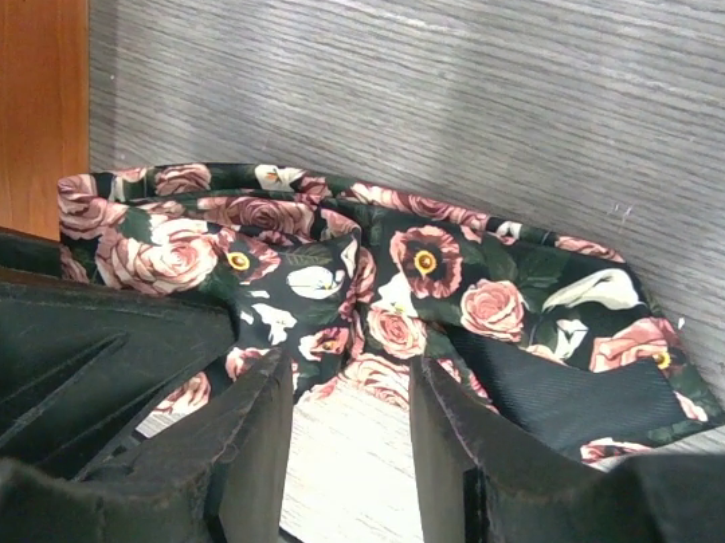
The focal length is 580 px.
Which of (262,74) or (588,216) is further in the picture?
(262,74)

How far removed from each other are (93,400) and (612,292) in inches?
5.35

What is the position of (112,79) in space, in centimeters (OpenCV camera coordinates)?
(-9.4, -7.2, 22.0)

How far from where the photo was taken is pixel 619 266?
0.144 meters

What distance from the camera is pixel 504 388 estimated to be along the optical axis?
0.169 meters

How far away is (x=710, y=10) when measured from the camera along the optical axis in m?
0.125

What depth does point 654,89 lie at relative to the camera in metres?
0.135

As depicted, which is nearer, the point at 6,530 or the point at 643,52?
the point at 6,530

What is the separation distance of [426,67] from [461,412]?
99mm

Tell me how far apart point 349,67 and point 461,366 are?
3.67 inches

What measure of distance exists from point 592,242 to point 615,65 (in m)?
0.043

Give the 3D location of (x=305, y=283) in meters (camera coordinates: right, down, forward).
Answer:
(-0.016, 0.004, 0.167)

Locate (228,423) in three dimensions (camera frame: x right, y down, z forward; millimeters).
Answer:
(-22, 25, 95)

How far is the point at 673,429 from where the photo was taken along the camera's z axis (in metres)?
0.151

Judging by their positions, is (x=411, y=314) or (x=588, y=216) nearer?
(x=588, y=216)

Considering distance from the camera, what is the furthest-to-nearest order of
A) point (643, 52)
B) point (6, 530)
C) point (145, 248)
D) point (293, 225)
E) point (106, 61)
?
point (106, 61) → point (293, 225) → point (145, 248) → point (643, 52) → point (6, 530)

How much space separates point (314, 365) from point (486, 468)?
0.111 metres

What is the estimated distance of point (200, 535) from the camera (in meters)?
0.063

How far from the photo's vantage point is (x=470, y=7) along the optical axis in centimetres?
14.9

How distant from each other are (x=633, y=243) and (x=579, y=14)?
0.187 feet

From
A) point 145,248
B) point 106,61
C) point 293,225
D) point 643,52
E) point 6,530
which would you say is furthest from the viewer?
point 106,61

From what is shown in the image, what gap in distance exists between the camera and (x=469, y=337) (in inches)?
6.62

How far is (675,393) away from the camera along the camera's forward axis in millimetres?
147
